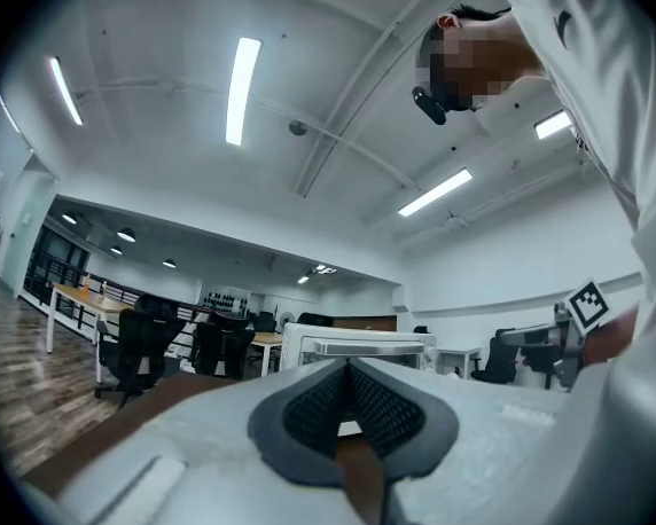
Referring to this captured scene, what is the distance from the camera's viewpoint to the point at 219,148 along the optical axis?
7.723ft

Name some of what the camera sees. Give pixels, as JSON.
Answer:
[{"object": "oven", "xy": [354, 345]}]

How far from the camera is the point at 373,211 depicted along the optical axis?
3.47 metres

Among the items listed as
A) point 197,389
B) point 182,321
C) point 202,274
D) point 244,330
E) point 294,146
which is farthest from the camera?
point 202,274

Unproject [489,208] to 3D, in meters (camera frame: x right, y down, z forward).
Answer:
(2.880, -1.009, 2.322)

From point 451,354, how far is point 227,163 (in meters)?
5.28

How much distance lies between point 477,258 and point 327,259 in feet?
9.15

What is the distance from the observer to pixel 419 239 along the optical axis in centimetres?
381.0

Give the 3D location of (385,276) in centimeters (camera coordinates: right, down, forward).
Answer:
(128.6, 31.9, 370.2)

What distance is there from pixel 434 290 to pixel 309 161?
10.993ft

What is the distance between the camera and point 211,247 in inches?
159.51

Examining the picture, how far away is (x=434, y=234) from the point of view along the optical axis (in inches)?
137.80

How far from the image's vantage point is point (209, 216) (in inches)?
96.16

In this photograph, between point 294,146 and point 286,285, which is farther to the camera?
point 286,285

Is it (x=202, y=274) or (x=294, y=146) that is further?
(x=202, y=274)

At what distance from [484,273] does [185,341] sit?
5313 mm

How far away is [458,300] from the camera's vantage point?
2.67 metres

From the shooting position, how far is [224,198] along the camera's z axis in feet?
8.45
